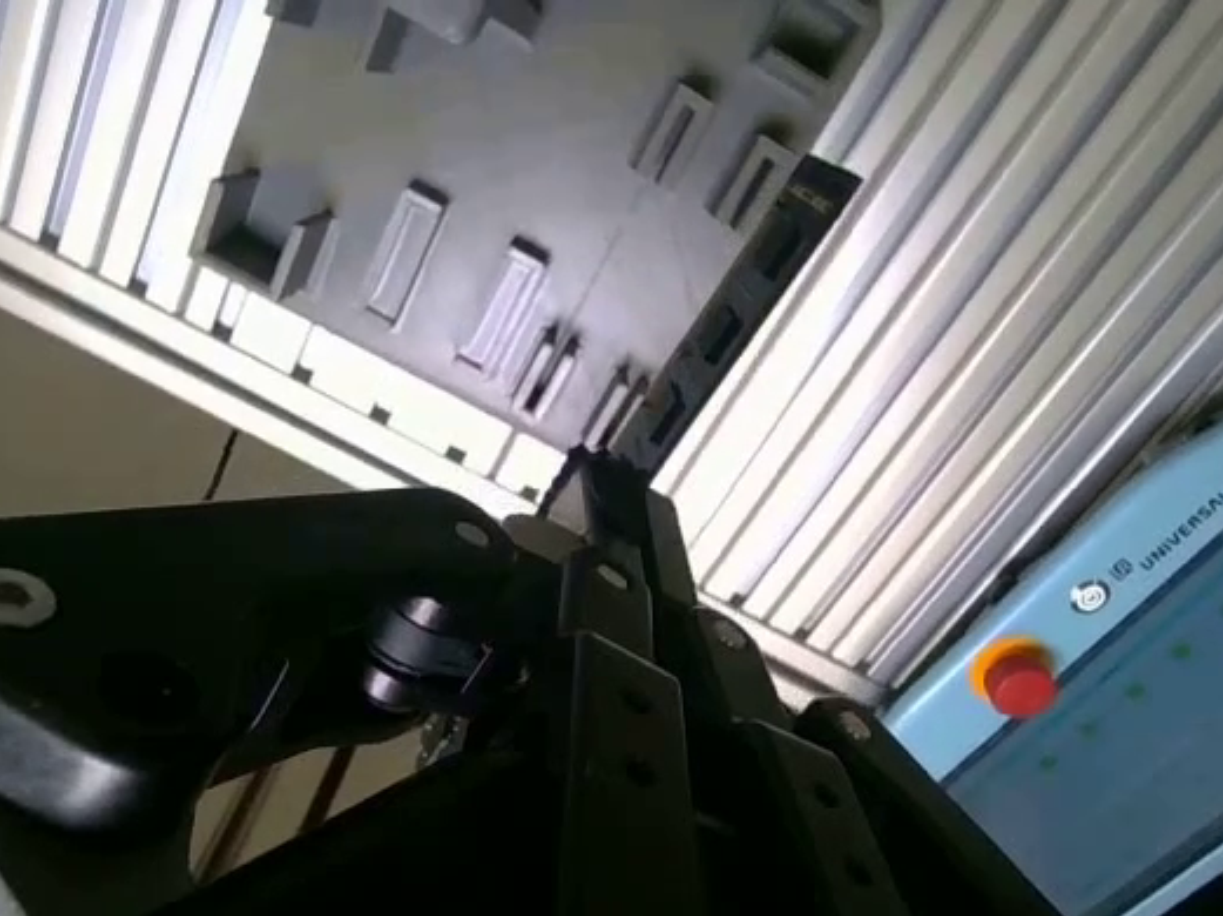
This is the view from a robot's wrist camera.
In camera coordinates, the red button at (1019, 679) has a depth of 41.6 cm.
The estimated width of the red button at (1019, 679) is 3.0 cm.
